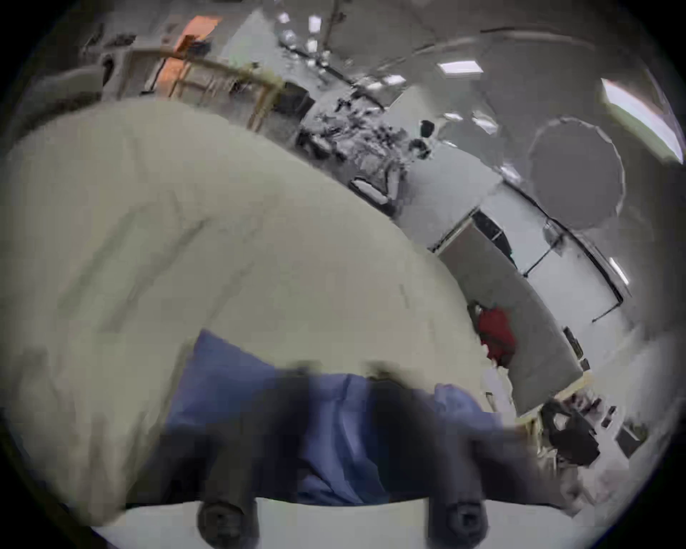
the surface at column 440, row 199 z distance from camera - 277.7 cm.
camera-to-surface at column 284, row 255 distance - 33.7 cm.
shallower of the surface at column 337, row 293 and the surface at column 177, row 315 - The surface at column 177, row 315.
